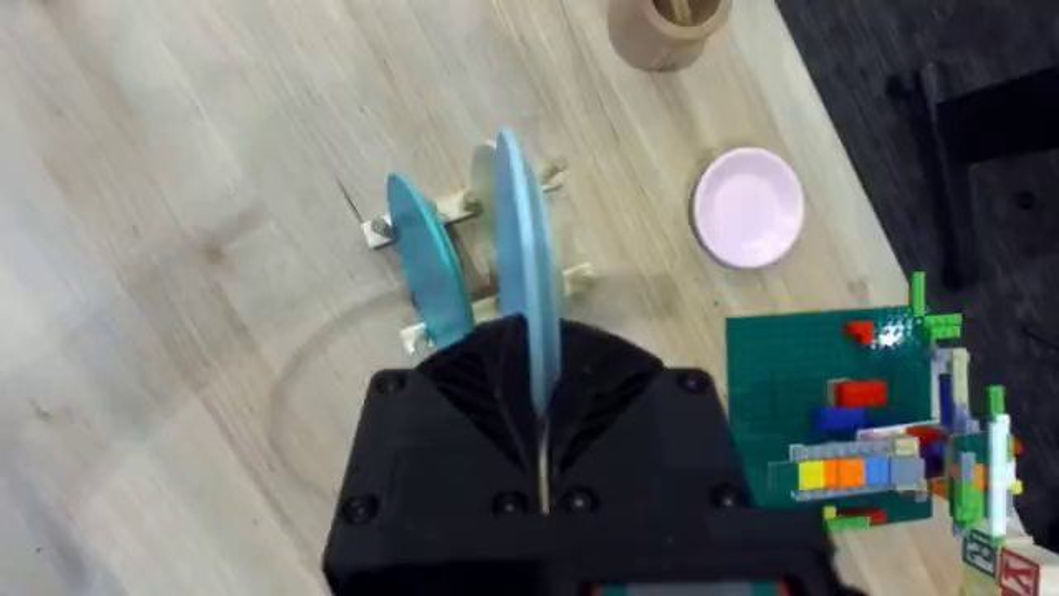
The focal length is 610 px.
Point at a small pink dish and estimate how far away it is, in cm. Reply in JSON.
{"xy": [748, 209], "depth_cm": 41.0}
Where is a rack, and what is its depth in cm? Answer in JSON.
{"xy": [573, 278], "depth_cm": 38.6}
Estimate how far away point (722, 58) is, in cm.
41.0
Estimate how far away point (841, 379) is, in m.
0.427
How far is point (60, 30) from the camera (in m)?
0.339
